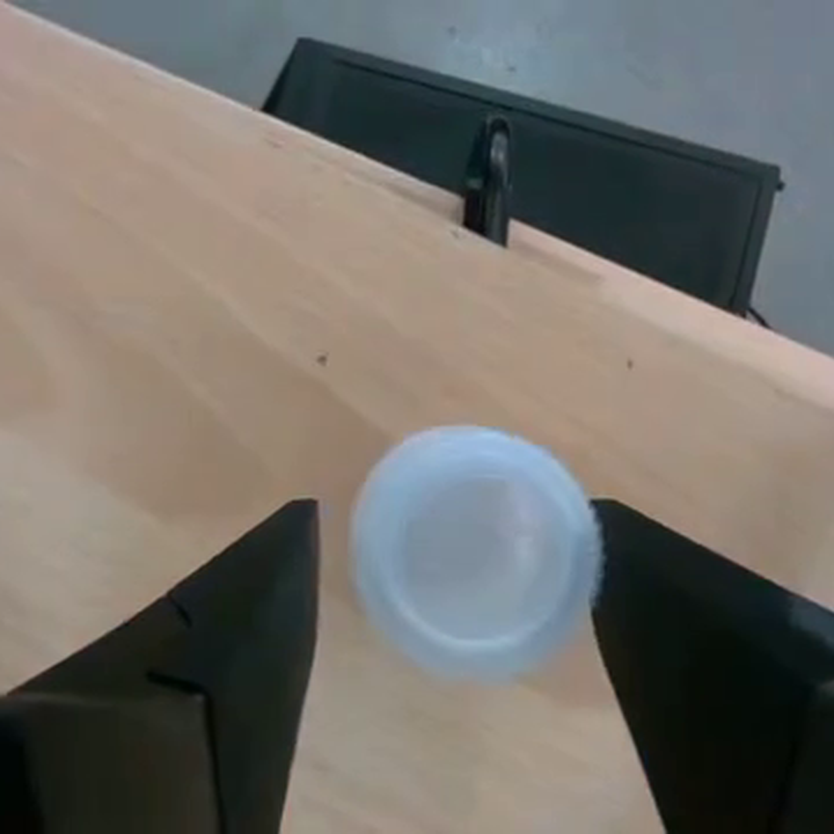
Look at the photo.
Find the true width of the white-capped bottle at (473, 550). Tell me briefly. The white-capped bottle at (473, 550) is roughly 0.03 meters across.
Next: the white-capped bottle at (473, 550) or the shelf at (10, 302), which is closer to the camera? Answer in a sentence. Comparing the white-capped bottle at (473, 550) with the shelf at (10, 302), the nearer to the camera is the white-capped bottle.
Give the 3D distance separating the shelf at (10, 302) and the white-capped bottle at (473, 550). Answer in a sentence. The estimated distance from the white-capped bottle at (473, 550) to the shelf at (10, 302) is 0.11 meters.
